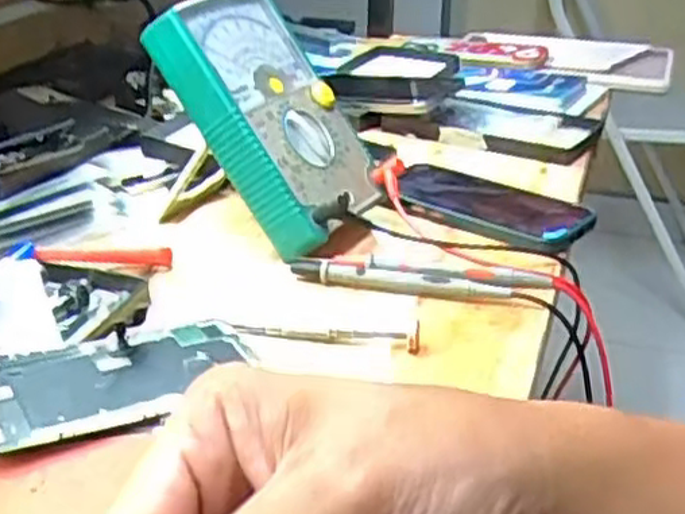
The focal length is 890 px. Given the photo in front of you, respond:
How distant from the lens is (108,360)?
1.385ft

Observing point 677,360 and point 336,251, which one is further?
point 677,360

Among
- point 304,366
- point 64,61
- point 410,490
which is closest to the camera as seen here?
point 410,490

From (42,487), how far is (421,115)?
0.529 m

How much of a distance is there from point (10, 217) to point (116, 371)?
178 mm

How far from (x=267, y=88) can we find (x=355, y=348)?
19.4 cm

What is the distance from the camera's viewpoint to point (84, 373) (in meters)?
0.412

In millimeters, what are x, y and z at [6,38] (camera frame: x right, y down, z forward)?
(-348, -226, 905)

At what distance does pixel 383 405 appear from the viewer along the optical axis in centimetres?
21.7

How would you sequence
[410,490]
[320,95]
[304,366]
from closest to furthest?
[410,490] → [304,366] → [320,95]

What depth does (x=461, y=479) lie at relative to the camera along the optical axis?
0.205 m

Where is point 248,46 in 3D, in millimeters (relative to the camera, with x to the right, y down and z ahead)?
(-62, -138, 583)

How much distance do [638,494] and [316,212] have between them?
0.330 meters

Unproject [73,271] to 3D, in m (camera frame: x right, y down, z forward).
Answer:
(-0.160, 0.009, 0.522)

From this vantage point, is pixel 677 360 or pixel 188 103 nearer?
pixel 188 103

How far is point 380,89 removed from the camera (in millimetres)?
818

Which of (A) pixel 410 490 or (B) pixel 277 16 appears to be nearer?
(A) pixel 410 490

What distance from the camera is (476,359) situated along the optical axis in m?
0.464

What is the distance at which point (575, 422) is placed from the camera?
0.234 m

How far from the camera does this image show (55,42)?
36.31 inches

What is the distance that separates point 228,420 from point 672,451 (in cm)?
12.2

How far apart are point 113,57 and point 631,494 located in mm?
874

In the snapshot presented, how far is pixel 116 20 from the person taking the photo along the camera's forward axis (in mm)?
1060
